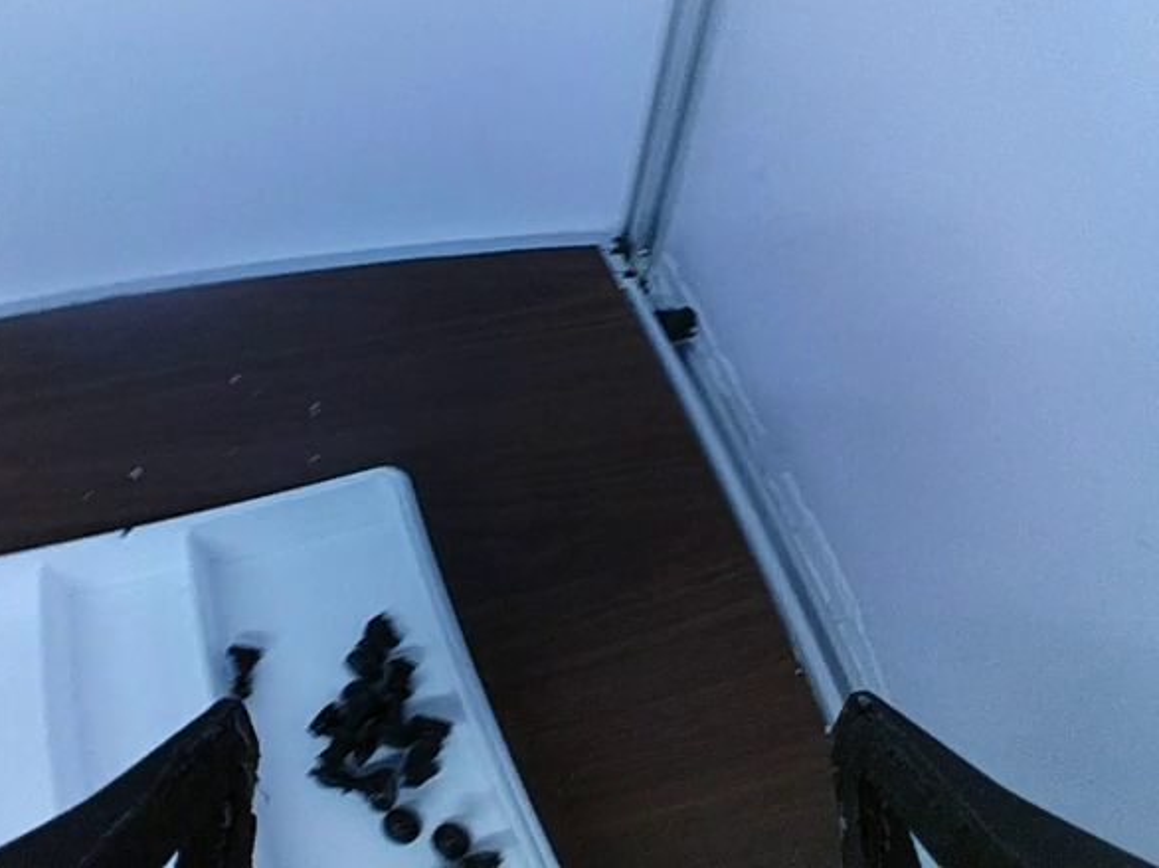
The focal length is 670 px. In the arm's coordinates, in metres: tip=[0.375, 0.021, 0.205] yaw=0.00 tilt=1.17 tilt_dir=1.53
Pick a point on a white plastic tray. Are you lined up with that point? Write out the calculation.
White plastic tray: pixel (54, 661)
Where the gripper would land if lowered straight down: (504, 841)
Gap right in the picture ≈ -0.216 m
Gap up in the picture ≈ 0.050 m
Picture right, in the arm's axes = (cos(yaw), sin(yaw)) = (cos(0.00), sin(0.00)) = (1.000, 0.000)
Picture up, in the arm's axes = (-sin(yaw), cos(yaw)) = (0.000, 1.000)
Move = gap right · picture right + gap up · picture up = -0.216 · (1.000, 0.000) + 0.050 · (0.000, 1.000) = (-0.216, 0.050) m
New position = tip + move = (0.375, 0.021) + (-0.216, 0.050) = (0.159, 0.071) m
Distance to move = √((-0.216)² + 0.050²) = 0.222 m
Lined up (within 0.02 m)? 0.222 ≥ 0.02, so no
